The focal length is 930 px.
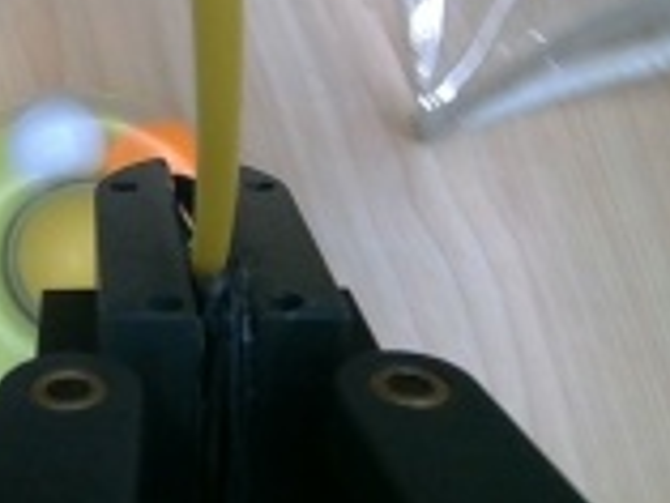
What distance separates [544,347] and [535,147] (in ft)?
0.23

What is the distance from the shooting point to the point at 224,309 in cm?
8.6

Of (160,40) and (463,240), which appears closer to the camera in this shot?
(160,40)

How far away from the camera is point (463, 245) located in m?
0.34

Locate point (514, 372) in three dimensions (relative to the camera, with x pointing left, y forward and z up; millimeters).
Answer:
(-57, 342, -40)

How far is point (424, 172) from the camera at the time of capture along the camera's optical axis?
0.33 meters

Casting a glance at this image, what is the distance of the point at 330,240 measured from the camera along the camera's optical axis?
0.32 m

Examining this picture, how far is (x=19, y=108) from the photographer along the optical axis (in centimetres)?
28.1

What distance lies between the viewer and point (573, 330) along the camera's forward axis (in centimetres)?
34.9

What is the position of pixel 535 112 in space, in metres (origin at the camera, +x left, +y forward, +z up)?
(-0.067, 0.344, 0.049)

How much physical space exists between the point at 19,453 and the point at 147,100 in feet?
0.79

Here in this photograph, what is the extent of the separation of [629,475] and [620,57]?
0.14 m

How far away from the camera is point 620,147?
1.168 feet

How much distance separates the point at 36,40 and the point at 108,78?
2.7 cm

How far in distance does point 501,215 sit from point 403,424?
27.1cm

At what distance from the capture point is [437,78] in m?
0.33

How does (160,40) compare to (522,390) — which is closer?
(160,40)

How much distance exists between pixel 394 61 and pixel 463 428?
0.26 m

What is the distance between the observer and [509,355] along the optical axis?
341mm

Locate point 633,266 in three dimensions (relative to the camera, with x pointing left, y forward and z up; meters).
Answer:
(-0.100, 0.357, -0.004)
